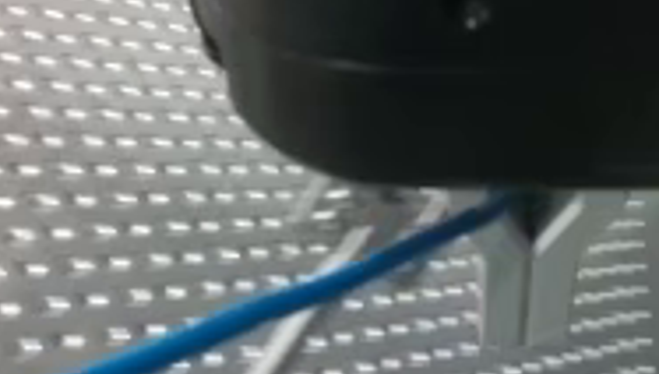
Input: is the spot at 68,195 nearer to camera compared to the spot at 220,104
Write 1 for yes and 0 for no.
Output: 1
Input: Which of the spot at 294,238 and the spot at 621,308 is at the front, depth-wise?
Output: The spot at 294,238.
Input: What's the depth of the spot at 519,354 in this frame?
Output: It's about 43.0 centimetres away.
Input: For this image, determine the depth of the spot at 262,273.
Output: The spot at 262,273 sits about 39.3 centimetres away.
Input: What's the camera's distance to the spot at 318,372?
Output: I'd estimate 37.1 centimetres.
